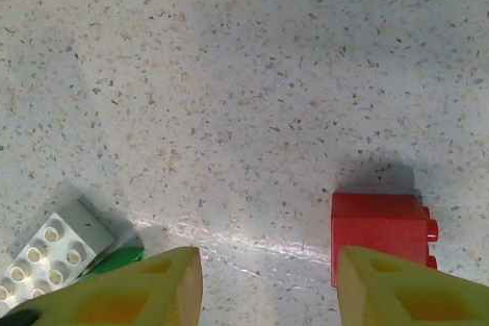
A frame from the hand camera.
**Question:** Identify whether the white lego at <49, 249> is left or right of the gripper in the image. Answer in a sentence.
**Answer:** The side of the gripper that the white lego at <49, 249> is on is the left.

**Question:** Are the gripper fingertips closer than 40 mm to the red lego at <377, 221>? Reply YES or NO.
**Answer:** NO

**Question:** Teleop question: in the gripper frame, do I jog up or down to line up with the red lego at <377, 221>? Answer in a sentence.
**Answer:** In the gripper frame, pointing straight at the red lego at <377, 221> requires the gripper to move down.

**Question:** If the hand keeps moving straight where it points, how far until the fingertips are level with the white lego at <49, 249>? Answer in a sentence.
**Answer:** In the pointing direction, the distance still to close between the jaws and the white lego at <49, 249> is 8.8 cm.

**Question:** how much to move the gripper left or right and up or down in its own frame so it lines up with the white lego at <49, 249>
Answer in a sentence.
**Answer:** To line the gripper up with the white lego at <49, 249> in its own frame, it should move 11.2 cm to the left and 8.3 cm down.

